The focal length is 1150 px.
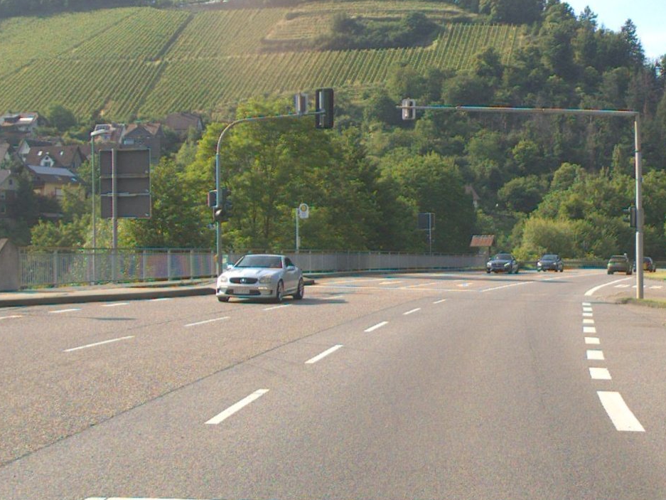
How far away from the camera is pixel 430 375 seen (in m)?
14.6

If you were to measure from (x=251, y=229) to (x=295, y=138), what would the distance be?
18.9 feet

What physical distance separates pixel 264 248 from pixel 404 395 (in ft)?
175

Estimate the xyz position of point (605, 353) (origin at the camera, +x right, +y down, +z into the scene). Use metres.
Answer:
(4.39, 1.60, 18.16)

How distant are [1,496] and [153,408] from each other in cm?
387

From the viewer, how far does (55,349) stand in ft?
55.8

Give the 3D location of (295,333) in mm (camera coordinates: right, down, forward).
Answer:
(-668, 1445, 20965)

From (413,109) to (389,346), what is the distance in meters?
20.3

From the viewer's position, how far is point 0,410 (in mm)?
10901

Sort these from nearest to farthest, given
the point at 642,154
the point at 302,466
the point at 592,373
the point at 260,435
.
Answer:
the point at 302,466, the point at 260,435, the point at 592,373, the point at 642,154

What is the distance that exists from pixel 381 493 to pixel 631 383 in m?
7.68

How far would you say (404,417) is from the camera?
10.7 m

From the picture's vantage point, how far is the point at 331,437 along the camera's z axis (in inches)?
377

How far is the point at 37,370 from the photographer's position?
46.8 ft

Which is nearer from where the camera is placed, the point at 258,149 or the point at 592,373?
the point at 592,373

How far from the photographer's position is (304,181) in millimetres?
69670

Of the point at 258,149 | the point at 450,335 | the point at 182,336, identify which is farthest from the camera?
the point at 258,149

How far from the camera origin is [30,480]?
7755mm

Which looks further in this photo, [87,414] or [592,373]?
[592,373]

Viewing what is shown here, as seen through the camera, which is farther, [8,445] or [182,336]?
[182,336]

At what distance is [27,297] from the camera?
1216 inches

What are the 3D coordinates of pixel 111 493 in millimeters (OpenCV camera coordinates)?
(-1368, 1446, 7374)

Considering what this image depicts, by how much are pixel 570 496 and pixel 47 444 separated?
4180 mm
